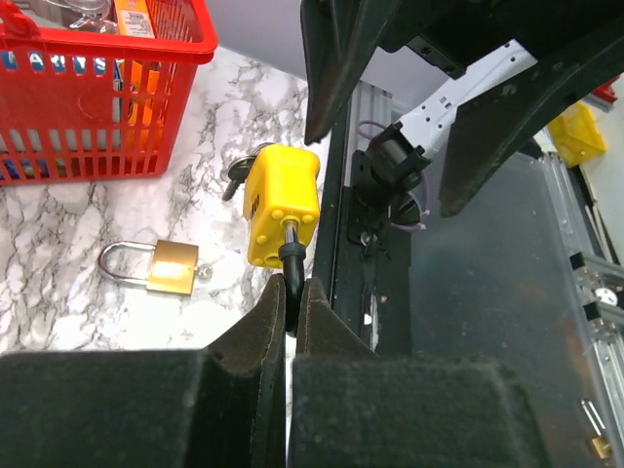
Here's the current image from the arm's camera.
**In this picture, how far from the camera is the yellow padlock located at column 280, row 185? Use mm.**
roughly 152 millimetres

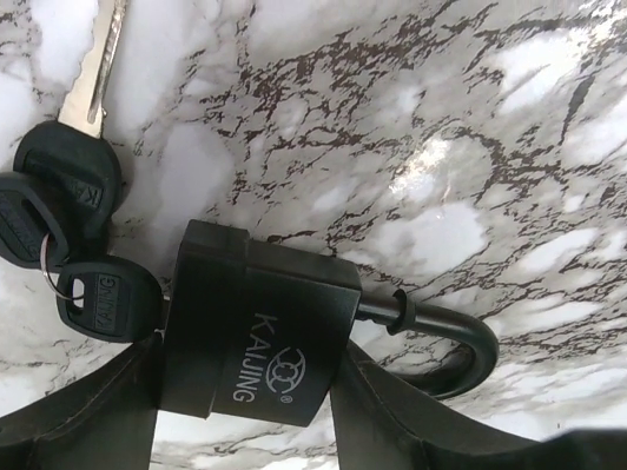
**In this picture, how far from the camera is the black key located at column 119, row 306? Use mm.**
roughly 135 millimetres

